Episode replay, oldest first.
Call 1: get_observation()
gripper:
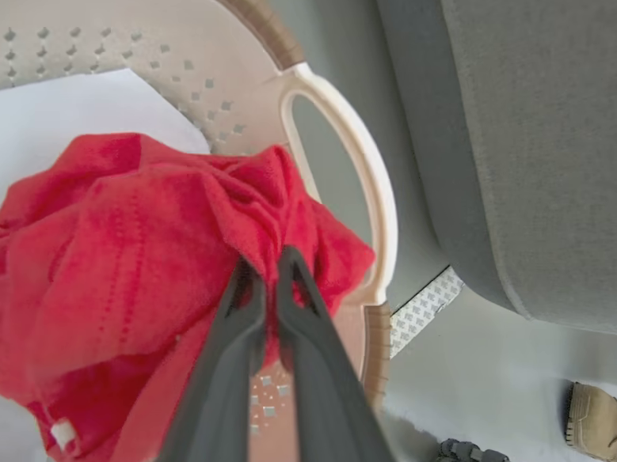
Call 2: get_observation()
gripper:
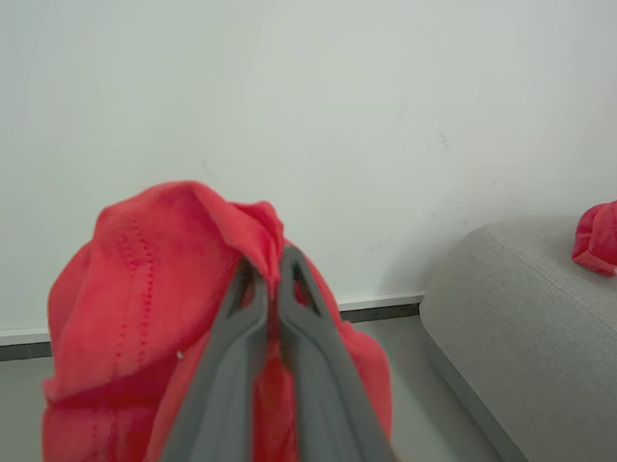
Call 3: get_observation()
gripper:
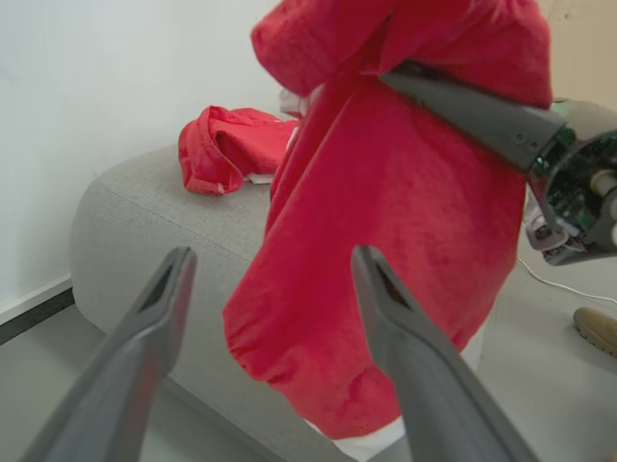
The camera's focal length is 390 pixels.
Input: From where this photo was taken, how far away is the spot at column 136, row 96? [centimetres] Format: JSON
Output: {"answer_cm": 68.2}
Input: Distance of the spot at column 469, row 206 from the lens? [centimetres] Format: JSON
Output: {"answer_cm": 18.5}
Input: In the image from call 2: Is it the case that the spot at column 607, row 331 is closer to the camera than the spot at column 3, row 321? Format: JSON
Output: {"answer": true}
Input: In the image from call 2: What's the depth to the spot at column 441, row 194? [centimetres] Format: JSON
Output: {"answer_cm": 80.8}
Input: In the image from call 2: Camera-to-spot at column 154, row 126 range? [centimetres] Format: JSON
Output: {"answer_cm": 53.9}
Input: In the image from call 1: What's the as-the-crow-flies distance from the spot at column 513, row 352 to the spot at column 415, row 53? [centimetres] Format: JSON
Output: {"answer_cm": 43.7}
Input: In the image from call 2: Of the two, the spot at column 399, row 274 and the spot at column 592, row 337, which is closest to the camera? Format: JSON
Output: {"answer": "spot at column 592, row 337"}
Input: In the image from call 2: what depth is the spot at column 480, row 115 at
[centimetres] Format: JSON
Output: {"answer_cm": 73.9}
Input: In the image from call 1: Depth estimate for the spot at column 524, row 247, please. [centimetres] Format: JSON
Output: {"answer_cm": 33.7}
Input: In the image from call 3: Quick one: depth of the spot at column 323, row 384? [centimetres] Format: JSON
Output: {"answer_cm": 18.9}
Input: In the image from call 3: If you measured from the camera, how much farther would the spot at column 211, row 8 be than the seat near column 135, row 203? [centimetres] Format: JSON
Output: {"answer_cm": 27.6}
